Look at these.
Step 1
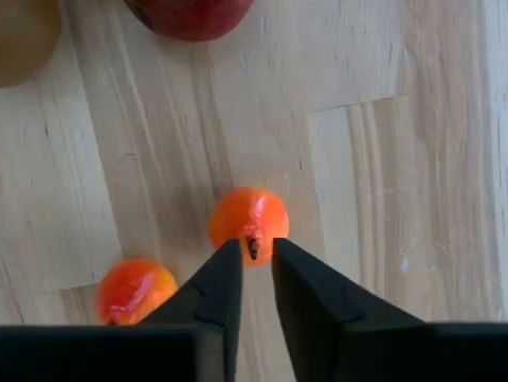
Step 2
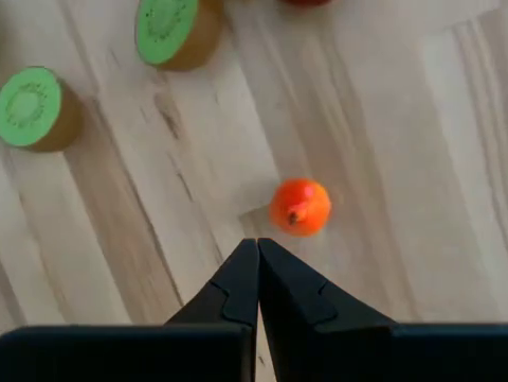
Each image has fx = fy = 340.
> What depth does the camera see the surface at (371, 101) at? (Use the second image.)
0.186 meters
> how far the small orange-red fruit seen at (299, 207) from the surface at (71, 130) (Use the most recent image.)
0.139 meters
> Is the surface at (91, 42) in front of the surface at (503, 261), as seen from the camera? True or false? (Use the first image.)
True
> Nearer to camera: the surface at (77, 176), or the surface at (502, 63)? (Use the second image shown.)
The surface at (502, 63)
